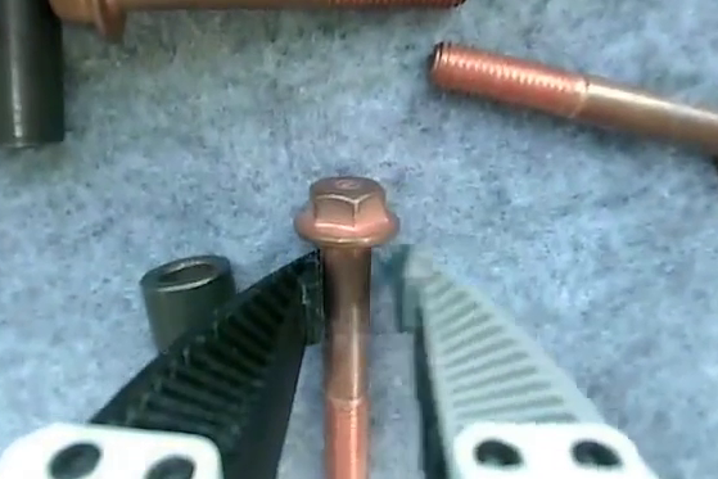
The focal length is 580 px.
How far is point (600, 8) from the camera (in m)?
0.109
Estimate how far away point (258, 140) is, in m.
0.109
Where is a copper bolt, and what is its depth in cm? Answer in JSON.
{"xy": [344, 220], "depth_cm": 10.1}
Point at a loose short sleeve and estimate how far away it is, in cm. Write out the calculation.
Pixel: (186, 293)
Endpoints: (148, 313), (234, 282)
Size in pixels = √((234 − 148)² + (313 − 282)²) = 91 px
Real size ≈ 1.7 cm
Distance from the camera = focal length × real size ÷ size in pixels = 580 × 1.7 ÷ 91 = 10.8 cm
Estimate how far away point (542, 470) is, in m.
0.070
